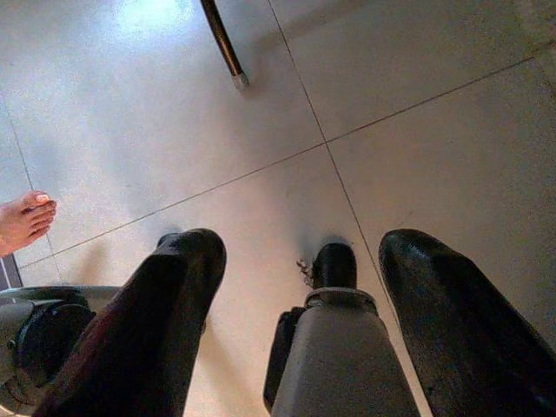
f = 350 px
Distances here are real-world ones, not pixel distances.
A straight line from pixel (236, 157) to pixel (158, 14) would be 30.9 cm long.
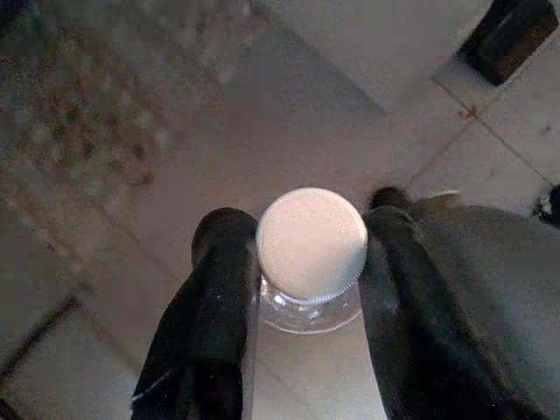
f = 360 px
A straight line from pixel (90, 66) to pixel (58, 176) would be 23.1 cm long.
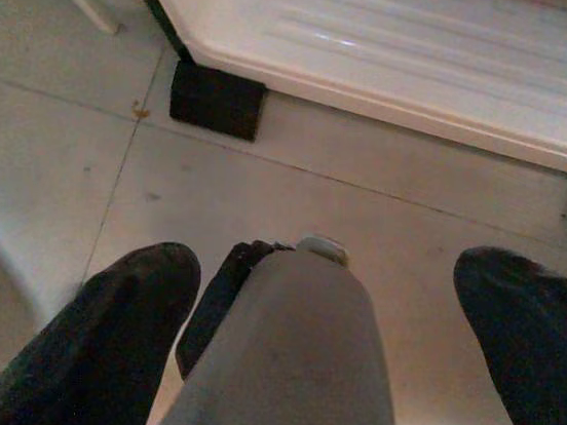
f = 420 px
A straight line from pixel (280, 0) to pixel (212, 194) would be 23.7 cm long.
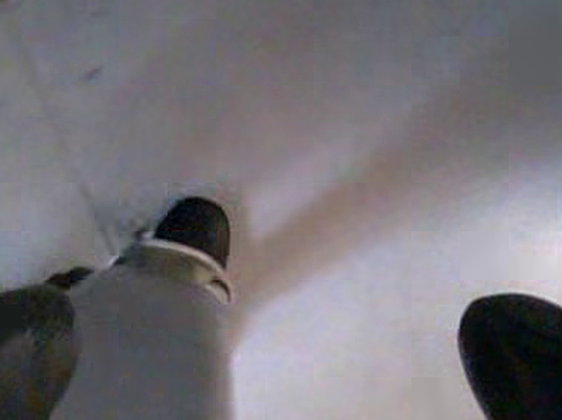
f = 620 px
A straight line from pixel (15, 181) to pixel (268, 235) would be 25.1 cm long.
